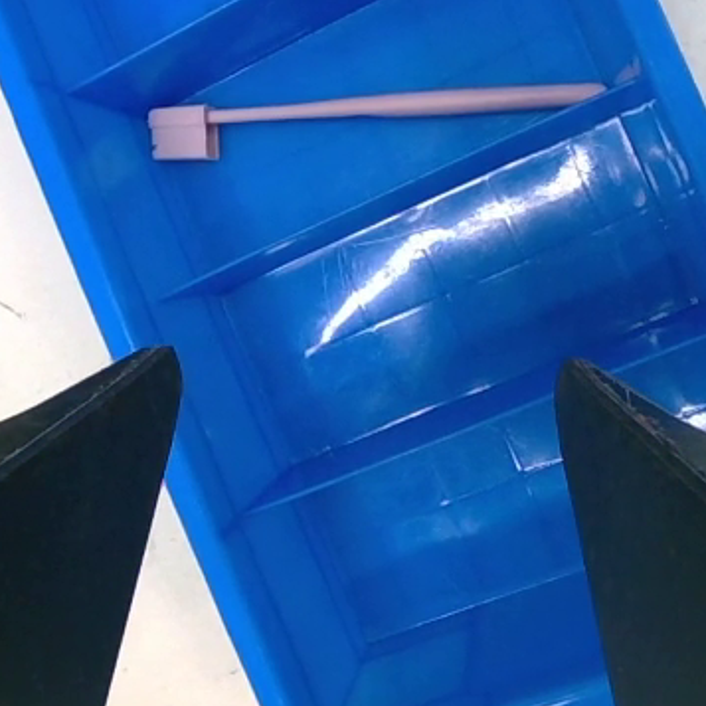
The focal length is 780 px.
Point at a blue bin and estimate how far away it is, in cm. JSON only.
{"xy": [374, 291], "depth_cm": 31.9}
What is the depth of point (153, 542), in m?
0.35
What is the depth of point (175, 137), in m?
0.32
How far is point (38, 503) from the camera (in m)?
0.09
